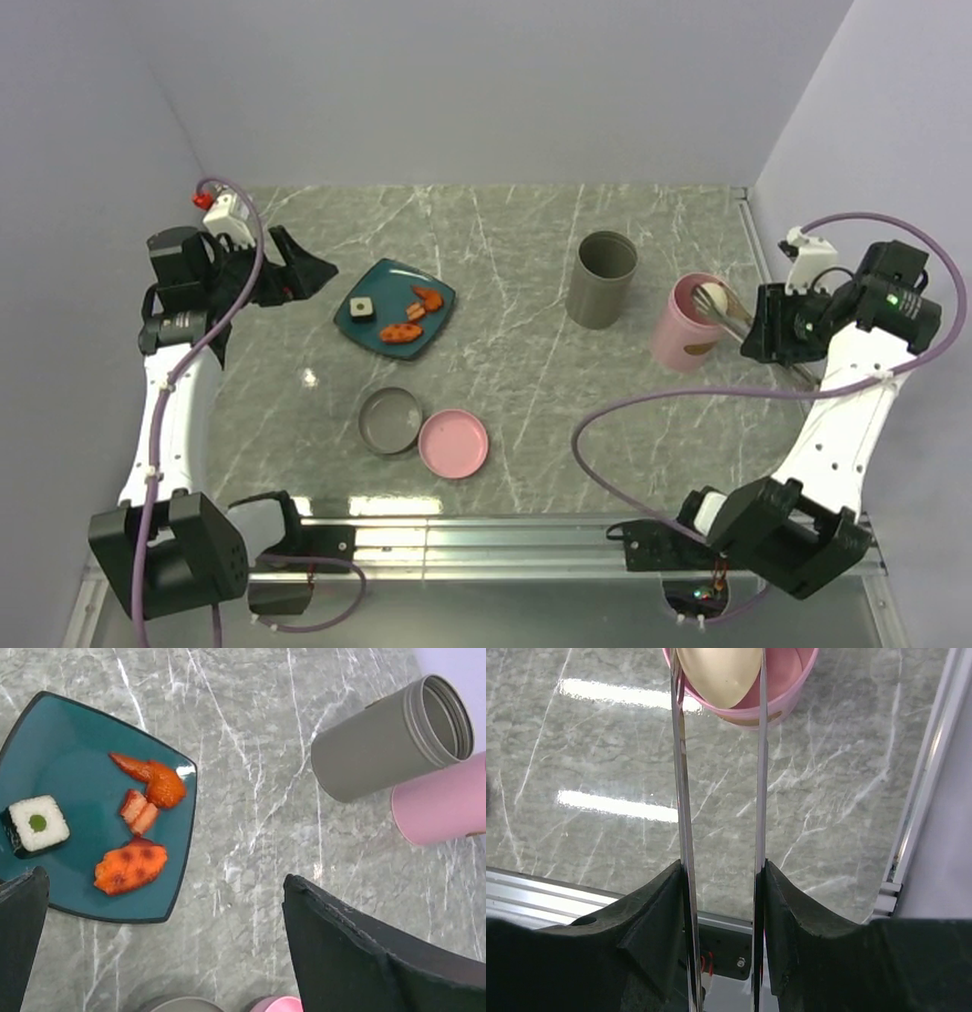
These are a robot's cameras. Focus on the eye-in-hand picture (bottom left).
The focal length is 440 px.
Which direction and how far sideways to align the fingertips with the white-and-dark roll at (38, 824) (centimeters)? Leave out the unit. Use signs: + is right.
-10.8
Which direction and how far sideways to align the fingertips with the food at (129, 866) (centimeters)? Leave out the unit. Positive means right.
-4.0
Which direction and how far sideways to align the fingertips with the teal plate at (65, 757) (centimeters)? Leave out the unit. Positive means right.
-10.0
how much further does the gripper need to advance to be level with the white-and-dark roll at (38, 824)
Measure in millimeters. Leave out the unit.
136
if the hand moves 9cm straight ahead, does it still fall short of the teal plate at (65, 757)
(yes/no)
Yes
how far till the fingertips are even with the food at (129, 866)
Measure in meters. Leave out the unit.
0.133
